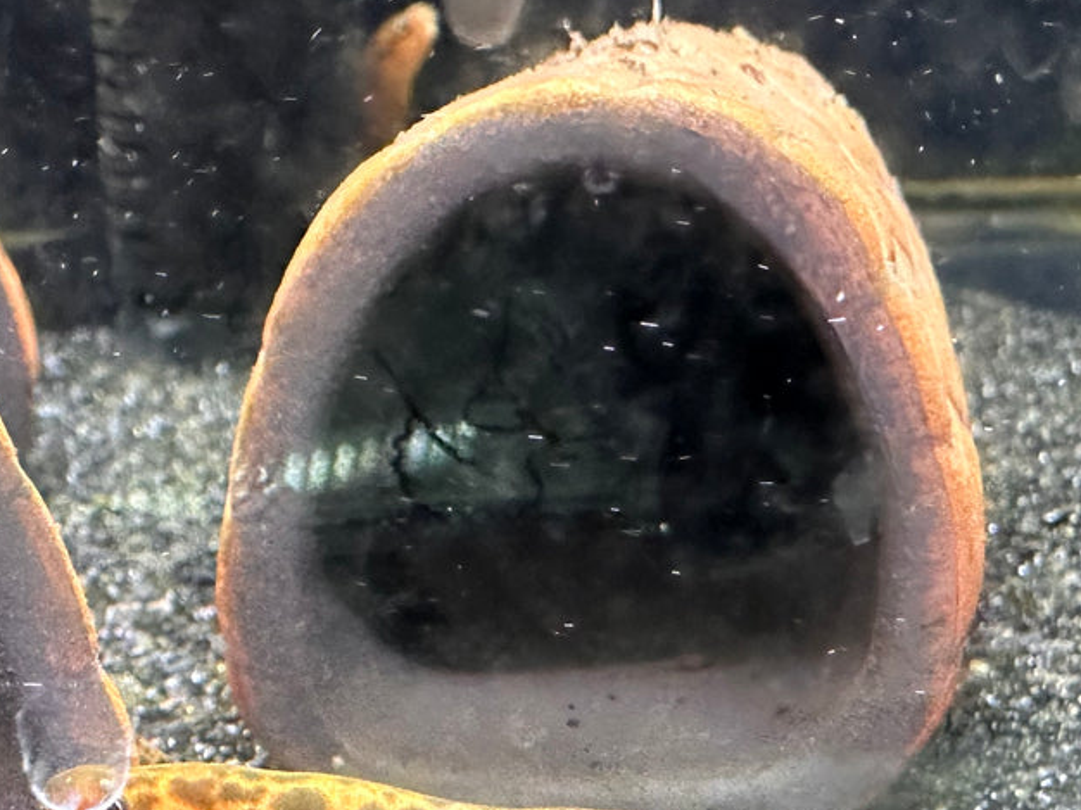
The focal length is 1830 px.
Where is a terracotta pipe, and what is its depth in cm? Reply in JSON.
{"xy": [610, 449], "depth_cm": 33.4}
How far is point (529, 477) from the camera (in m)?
0.333
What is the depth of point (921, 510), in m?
0.288
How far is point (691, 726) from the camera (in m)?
0.319
